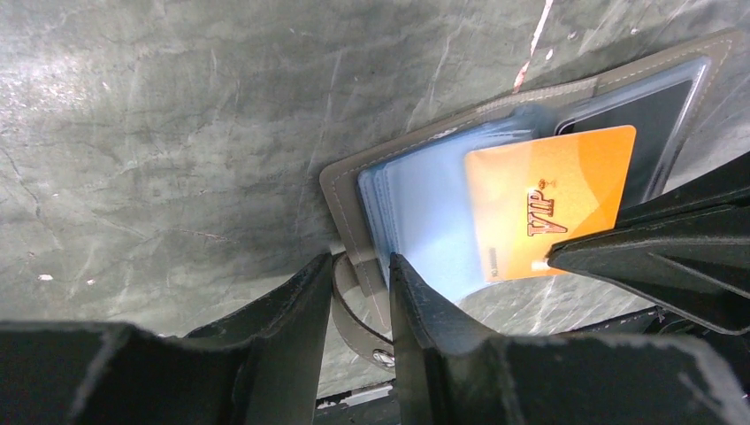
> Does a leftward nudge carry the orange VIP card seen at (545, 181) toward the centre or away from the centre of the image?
toward the centre
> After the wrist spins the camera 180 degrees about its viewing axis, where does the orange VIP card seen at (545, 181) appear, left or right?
left
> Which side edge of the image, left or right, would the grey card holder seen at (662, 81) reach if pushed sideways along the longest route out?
left
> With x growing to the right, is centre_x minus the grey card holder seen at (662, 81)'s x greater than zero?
no
